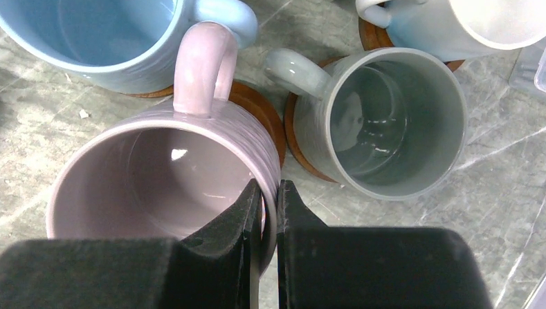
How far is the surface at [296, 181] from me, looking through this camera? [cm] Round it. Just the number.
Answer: 27
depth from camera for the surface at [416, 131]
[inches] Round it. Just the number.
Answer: 9
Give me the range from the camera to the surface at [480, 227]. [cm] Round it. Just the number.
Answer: 30
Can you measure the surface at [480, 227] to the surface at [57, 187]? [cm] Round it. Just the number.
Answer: 36
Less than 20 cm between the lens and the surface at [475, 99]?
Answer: no
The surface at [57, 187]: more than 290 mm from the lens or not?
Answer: no
